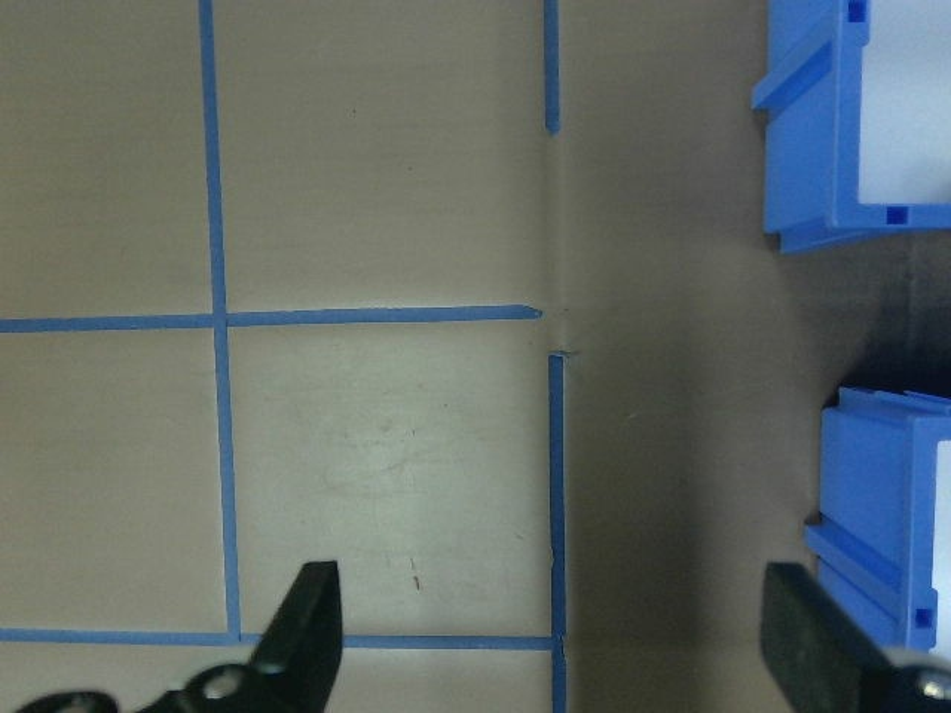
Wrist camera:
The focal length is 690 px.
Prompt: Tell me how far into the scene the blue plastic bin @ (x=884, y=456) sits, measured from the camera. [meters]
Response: 0.381

